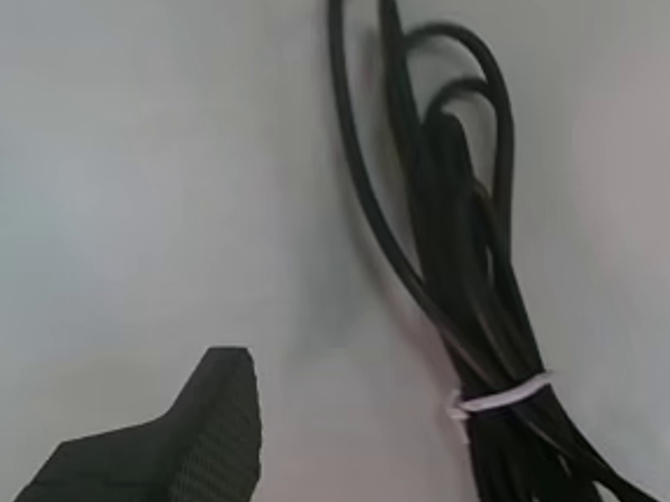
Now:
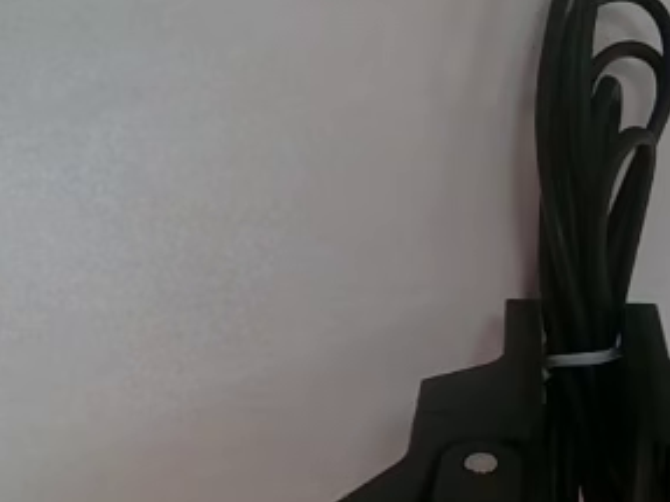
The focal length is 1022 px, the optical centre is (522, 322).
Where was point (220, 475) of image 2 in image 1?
hidden
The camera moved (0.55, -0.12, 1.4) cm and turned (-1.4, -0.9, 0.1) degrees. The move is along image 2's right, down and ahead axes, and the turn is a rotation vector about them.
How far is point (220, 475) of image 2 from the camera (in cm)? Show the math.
In image 1: hidden, so can't triangulate
Depth ≈ 16.7 cm
